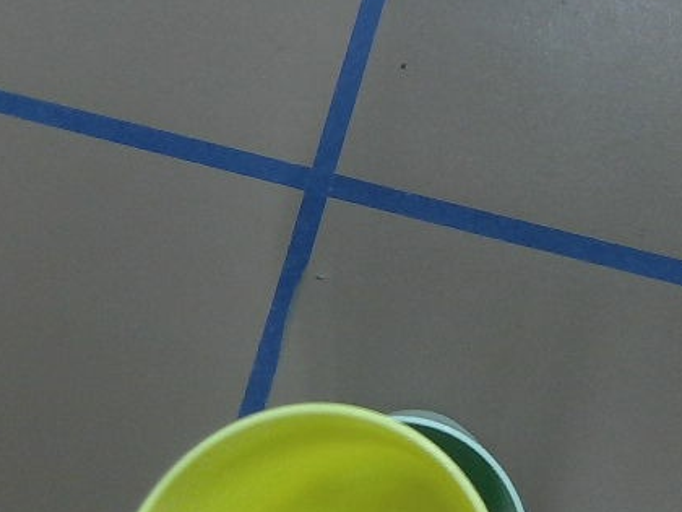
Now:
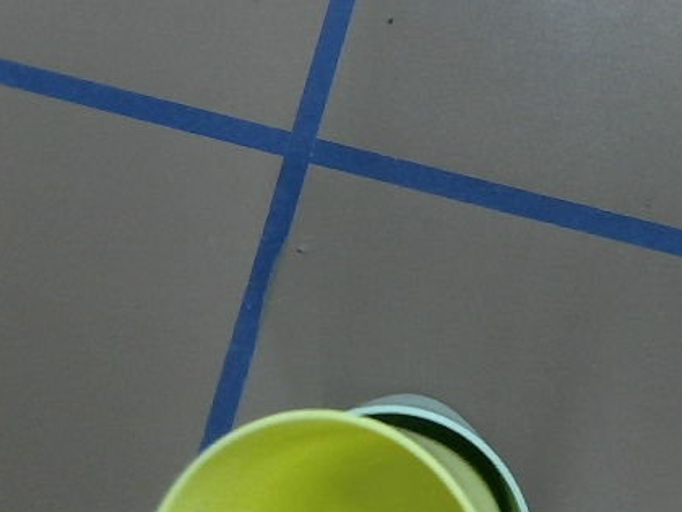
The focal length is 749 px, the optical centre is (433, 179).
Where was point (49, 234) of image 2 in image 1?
[87, 262]
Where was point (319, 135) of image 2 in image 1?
[337, 171]
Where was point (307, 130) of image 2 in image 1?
[327, 167]
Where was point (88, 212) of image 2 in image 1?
[124, 241]
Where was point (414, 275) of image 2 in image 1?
[425, 301]
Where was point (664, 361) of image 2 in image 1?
[659, 382]
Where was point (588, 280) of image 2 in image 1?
[587, 306]
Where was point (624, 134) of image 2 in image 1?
[619, 169]
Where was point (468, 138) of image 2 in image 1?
[475, 174]
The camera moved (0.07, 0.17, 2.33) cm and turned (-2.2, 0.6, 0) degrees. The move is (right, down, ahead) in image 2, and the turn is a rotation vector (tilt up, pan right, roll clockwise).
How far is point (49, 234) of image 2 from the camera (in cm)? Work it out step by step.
Match in image 1: (87, 262)
Lens distortion: small
Corrected for the turn = (87, 262) rotated by (2.2, -0.6, 0) degrees = (79, 233)
Shift in x = 79 - 49 = 30 px
Pixels from centre = 79 - 433 = -354 px
Depth = (focal length * move right - pixels from centre * move ahead) / shift = (749 * 0.07 - (-354) * 2.33) / 30 = (52.43 - (-824.82)) / 30 = 877.25 / 30 = 29.2 cm
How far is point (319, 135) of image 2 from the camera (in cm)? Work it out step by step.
Match in image 1: (337, 171)
Lens distortion: small
Corrected for the turn = (337, 171) rotated by (2.2, -0.6, 0) degrees = (329, 142)
Shift in x = 329 - 319 = 10 px
Pixels from centre = 329 - 433 = -104 px
Depth = (focal length * move right - pixels from centre * move ahead) / shift = (749 * 0.07 - (-104) * 2.33) / 10 = (52.43 - (-242.32)) / 10 = 294.75 / 10 = 29.5 cm
